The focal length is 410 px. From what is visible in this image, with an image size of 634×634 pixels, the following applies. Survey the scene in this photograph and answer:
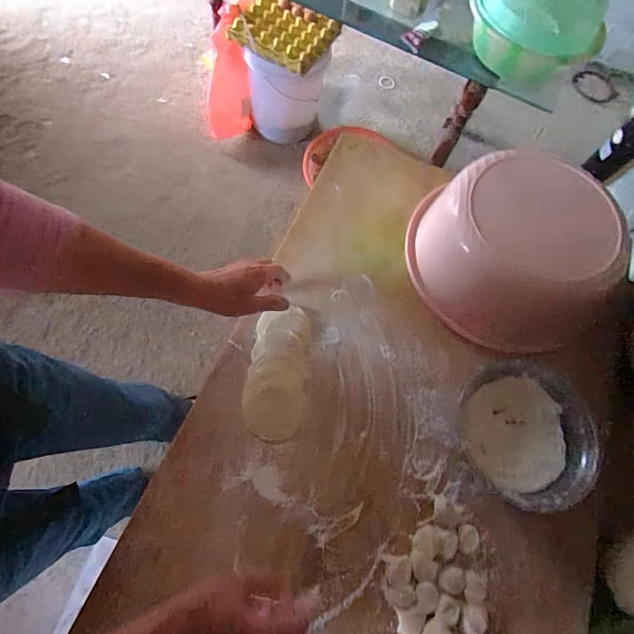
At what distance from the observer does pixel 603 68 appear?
211.4cm

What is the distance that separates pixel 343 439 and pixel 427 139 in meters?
1.75

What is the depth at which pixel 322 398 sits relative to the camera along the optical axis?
563 millimetres

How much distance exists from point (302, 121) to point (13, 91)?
3.917ft

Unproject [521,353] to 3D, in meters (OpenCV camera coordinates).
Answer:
(0.300, 0.053, 0.594)

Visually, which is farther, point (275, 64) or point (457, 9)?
point (275, 64)

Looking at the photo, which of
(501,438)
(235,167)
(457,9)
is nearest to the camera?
(501,438)

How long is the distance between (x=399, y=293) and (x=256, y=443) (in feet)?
1.04

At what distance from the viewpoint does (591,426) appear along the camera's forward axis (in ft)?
1.81

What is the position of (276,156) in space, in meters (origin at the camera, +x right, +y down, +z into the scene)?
(-0.161, -0.636, 1.602)

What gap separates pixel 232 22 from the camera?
1329 millimetres

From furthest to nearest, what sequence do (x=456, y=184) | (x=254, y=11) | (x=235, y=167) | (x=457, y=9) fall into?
(x=235, y=167)
(x=254, y=11)
(x=457, y=9)
(x=456, y=184)

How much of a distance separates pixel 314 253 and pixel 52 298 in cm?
114.7

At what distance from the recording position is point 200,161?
1618mm

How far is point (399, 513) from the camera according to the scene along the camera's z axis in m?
0.52

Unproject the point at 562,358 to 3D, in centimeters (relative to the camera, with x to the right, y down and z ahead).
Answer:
(34.9, 5.9, 57.6)

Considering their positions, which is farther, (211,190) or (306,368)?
(211,190)

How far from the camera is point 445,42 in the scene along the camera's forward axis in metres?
1.14

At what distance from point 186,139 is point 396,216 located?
4.126 ft

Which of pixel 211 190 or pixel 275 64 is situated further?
pixel 211 190

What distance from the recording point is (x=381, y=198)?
708 millimetres

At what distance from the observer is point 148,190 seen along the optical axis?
5.324ft

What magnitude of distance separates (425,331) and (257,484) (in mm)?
327
